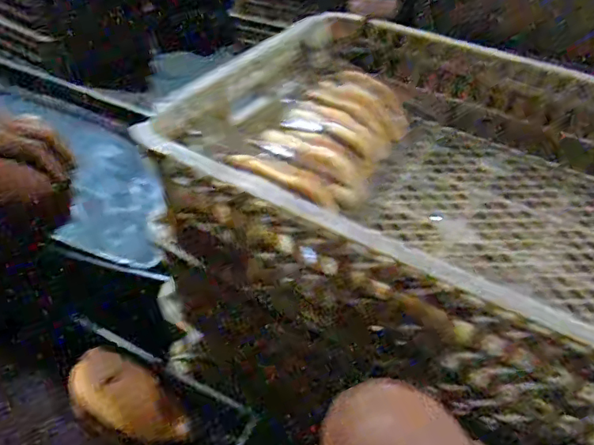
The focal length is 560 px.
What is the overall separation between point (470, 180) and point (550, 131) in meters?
0.14

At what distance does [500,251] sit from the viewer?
609 millimetres

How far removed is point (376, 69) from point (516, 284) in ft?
1.18

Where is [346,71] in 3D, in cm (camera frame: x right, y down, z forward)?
(6.8, -20.9, 75.8)

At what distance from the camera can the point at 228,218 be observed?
52.7cm

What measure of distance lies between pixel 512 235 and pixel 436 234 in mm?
87

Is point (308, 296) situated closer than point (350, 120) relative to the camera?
Yes

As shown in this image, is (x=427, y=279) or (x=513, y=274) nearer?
(x=427, y=279)

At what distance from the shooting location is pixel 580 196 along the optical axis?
671 millimetres

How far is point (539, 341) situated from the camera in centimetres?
40.0

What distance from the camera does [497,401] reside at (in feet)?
1.52

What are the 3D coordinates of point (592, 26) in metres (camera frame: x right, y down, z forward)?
(0.407, -0.271, 0.755)

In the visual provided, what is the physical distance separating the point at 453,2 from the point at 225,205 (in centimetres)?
80.8

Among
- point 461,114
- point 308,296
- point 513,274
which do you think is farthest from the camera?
point 461,114

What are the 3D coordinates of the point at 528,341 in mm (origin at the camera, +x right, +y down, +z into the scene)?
(166, 84, 406)

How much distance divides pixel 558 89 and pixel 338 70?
0.28 m

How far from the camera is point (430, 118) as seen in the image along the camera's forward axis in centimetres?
76.9

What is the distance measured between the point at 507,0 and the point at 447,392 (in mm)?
709

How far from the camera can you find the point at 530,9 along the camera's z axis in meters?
0.88

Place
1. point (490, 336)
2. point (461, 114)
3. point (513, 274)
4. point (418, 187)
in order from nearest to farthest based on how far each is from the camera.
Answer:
point (490, 336) → point (513, 274) → point (418, 187) → point (461, 114)

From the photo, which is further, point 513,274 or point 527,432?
point 513,274

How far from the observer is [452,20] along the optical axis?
112.8 cm

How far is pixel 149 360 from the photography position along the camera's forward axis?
1.993 ft
